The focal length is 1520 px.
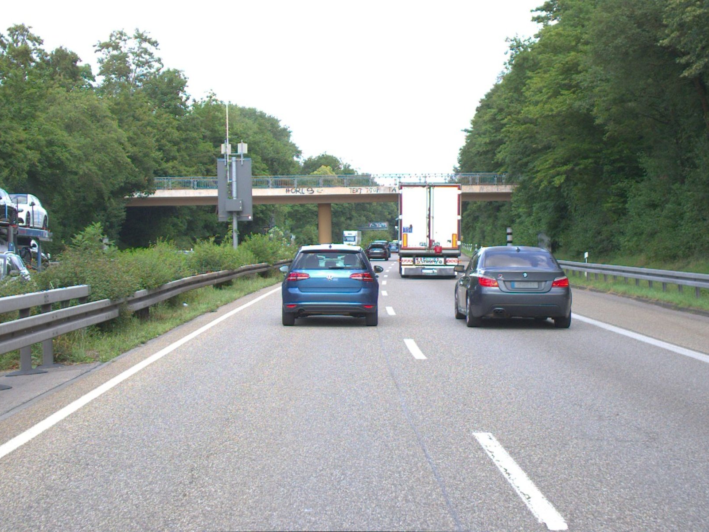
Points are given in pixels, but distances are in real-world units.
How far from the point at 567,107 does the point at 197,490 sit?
57708mm

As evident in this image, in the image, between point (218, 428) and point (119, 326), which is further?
point (119, 326)

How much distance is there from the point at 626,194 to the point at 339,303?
42862 millimetres

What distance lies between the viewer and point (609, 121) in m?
63.7

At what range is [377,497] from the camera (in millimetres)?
9300

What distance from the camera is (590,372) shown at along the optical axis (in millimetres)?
18623

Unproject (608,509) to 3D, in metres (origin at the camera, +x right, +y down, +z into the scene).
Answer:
(1.48, 1.41, 8.92)

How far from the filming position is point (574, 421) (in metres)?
13.4

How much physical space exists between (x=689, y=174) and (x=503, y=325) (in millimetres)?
30579

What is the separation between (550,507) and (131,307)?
14.5 meters

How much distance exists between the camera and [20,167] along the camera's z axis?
7420cm

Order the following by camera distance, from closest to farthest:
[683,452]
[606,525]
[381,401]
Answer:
[606,525]
[683,452]
[381,401]

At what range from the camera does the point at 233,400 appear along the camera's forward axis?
15.1m

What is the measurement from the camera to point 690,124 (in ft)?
189

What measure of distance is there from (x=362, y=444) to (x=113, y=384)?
18.3 ft

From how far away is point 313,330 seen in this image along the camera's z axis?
88.3 feet

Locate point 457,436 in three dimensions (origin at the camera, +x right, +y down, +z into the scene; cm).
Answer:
(84, 138, 1238)

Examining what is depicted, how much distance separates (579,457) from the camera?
11.2m

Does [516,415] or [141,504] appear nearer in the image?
[141,504]

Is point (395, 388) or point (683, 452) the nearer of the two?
point (683, 452)

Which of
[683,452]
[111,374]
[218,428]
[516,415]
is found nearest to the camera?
[683,452]

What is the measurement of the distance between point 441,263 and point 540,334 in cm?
3665

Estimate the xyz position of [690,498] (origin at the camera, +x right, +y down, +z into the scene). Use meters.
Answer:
(2.07, 1.42, 9.40)
